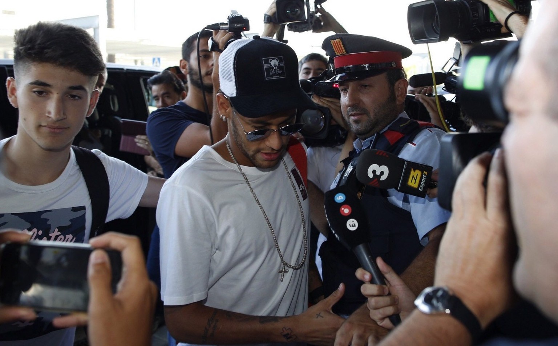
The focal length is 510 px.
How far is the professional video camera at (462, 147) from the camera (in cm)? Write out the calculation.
Edge pixels: (497, 40), (450, 210)
Physical size ≈ 33.7 cm
Size in pixels = sqrt((497 - 450)^2 + (210 - 40)^2) = 176 px
Distance from the camera = focal length * physical size / size in pixels = 510 * 33.7 / 176 = 97.7 cm
